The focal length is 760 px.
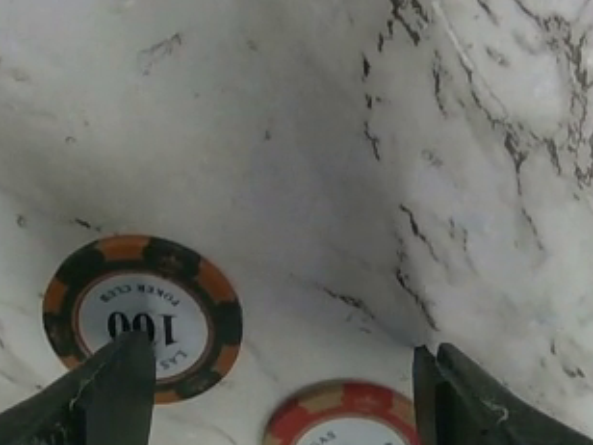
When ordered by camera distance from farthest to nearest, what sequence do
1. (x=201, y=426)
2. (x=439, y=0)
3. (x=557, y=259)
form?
(x=201, y=426)
(x=557, y=259)
(x=439, y=0)

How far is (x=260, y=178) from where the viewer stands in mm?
138

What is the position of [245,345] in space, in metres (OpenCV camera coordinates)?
(-0.010, 0.026, 0.156)

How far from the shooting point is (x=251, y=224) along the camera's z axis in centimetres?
14.2

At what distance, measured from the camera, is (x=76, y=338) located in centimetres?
15.5

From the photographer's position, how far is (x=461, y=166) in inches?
5.31

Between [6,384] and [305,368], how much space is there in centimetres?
6.5

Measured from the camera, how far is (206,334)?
15.5 centimetres

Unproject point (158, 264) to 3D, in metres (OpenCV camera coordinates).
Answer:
(-0.027, 0.008, 0.147)

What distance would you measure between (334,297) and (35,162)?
0.201ft

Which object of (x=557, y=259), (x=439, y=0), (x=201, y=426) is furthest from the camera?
(x=201, y=426)

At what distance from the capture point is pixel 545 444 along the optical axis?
0.088m

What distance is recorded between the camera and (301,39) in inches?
4.95

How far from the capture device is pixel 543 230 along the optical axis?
0.460 ft

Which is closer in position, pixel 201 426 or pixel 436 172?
pixel 436 172

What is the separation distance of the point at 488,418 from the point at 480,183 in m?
0.051

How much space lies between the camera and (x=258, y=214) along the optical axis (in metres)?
0.141

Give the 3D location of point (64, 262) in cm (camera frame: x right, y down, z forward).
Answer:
(-4.5, 0.8, 14.8)

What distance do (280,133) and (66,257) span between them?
4.9cm

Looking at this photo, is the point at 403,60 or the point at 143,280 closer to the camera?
the point at 403,60

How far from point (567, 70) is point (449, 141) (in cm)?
2.3

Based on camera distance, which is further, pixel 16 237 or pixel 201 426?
pixel 201 426

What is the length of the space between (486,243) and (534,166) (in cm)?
1.7
